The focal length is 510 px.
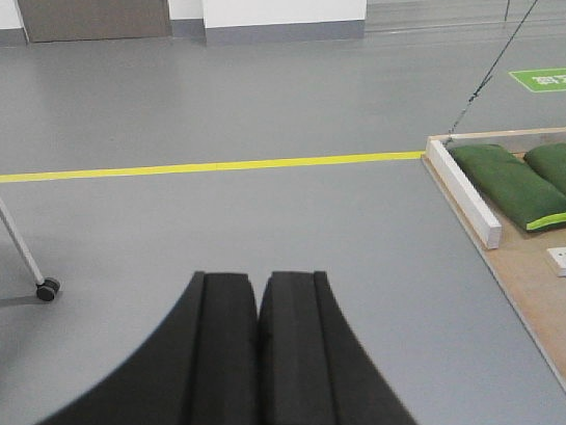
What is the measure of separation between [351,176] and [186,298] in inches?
68.26

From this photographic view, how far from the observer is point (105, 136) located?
85.03 inches

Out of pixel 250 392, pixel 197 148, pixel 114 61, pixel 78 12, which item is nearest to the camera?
pixel 250 392

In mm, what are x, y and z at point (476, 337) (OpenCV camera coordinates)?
(449, 289, 1245)

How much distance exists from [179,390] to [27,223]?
1.789 metres

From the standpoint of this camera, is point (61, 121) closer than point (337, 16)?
Yes

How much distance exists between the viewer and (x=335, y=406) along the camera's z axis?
3.60 inches

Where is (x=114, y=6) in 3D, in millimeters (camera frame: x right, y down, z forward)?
(-1062, -1299, 3134)

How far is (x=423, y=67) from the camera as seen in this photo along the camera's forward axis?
2.664 m

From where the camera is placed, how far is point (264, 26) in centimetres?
302.8

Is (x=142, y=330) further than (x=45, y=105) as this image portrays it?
No

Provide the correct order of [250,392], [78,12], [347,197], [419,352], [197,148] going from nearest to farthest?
[250,392] < [419,352] < [347,197] < [197,148] < [78,12]

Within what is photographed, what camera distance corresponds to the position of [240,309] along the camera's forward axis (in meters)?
0.118

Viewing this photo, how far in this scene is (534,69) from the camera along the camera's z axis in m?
2.594

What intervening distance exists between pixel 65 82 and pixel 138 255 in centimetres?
159.7

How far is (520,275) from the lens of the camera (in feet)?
4.528

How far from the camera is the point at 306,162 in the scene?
6.313 ft

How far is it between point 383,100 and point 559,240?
1.094 m

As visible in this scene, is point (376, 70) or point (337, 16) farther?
point (337, 16)

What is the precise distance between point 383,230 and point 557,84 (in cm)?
144.8

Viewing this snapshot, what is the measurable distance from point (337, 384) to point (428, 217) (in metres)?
1.583

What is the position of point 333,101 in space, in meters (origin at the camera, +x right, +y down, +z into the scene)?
(0.236, -0.516, 2.361)

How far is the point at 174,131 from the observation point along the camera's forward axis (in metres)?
2.172
